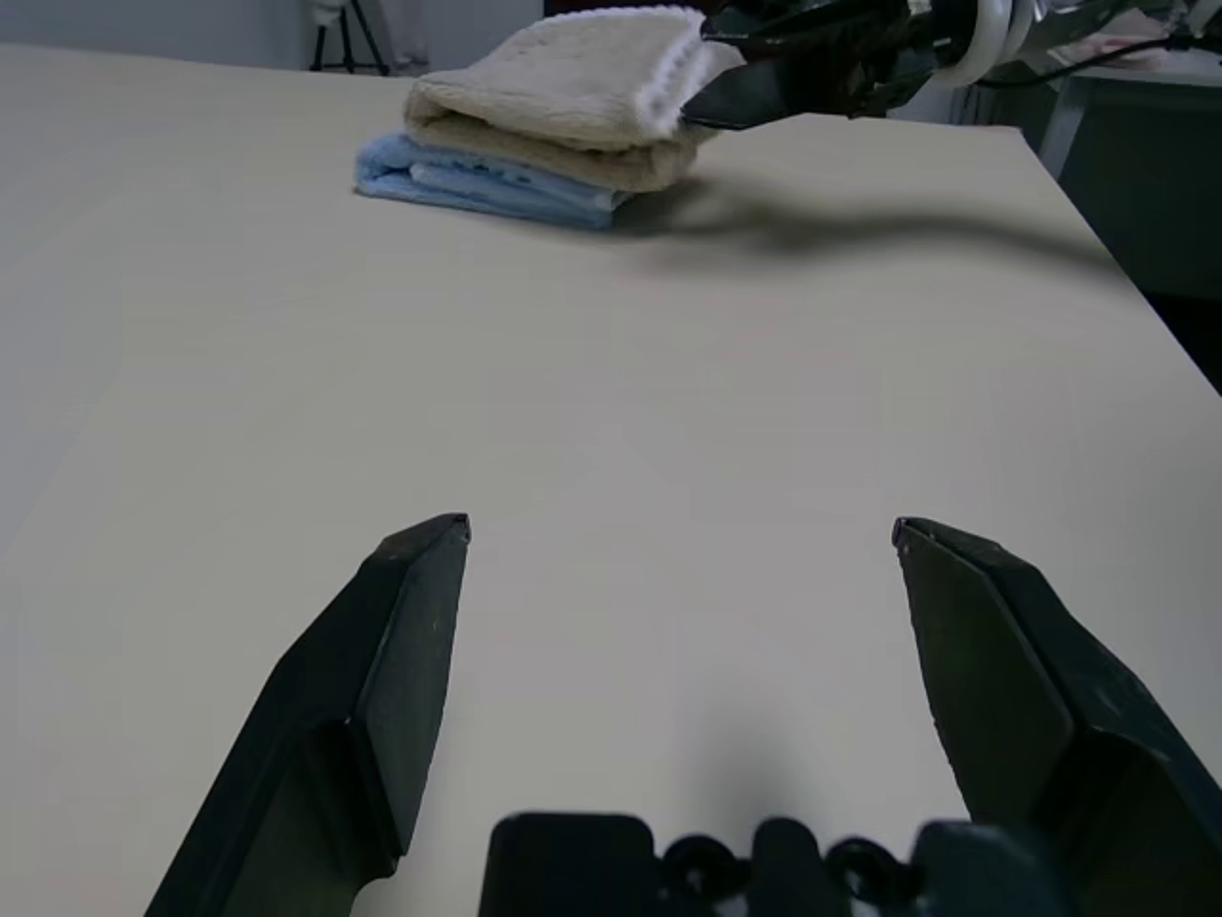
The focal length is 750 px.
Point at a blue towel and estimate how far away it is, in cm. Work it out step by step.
Position in the image: (396, 167)
Edge pixels: (487, 212), (495, 159)
Size in the image = sqrt((495 - 487)^2 + (212 - 159)^2) = 54 px
Real size: about 3.2 cm
Depth = focal length * real size / size in the image = 750 * 3.2 / 54 = 44.4 cm
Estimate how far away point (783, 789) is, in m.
0.17
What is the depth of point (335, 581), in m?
0.22
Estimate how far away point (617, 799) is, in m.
0.17
